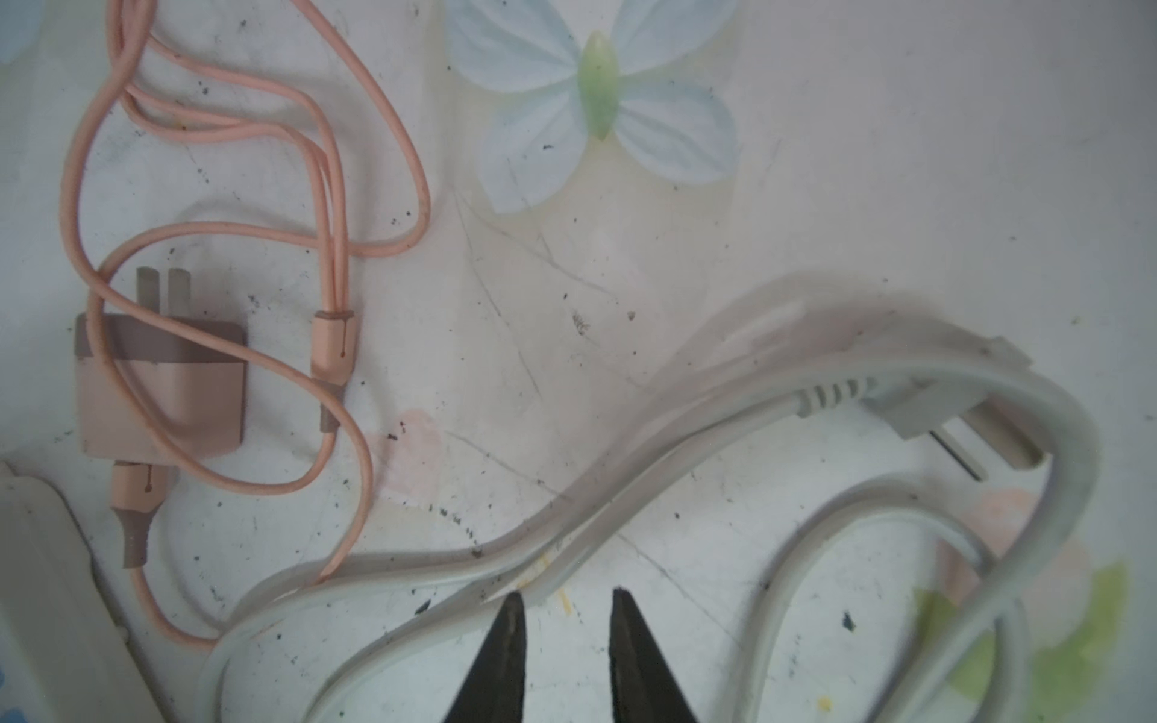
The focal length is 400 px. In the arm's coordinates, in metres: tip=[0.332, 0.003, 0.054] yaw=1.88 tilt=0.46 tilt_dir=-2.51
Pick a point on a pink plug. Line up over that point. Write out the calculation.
Pink plug: pixel (161, 387)
Going straight down, the gripper lands at: (583, 535)
Gap right in the image ≈ -0.134 m
Gap up in the image ≈ 0.049 m
Image right, in the arm's axes = (cos(yaw), sin(yaw)) = (cos(1.88), sin(1.88)) = (-0.304, 0.953)
Image up, in the arm's axes = (-sin(yaw), cos(yaw)) = (-0.953, -0.304)
Move = gap right · image right + gap up · image up = -0.134 · (-0.304, 0.953) + 0.049 · (-0.953, -0.304) = (-0.006, -0.143) m
Goal = tip + move = (0.332, 0.003) + (-0.006, -0.143) = (0.326, -0.140) m
Length of the move = √((-0.006)² + (-0.143)²) = 0.143 m
Lined up to begin with (within 0.02 m)? 0.143 ≥ 0.02, so no
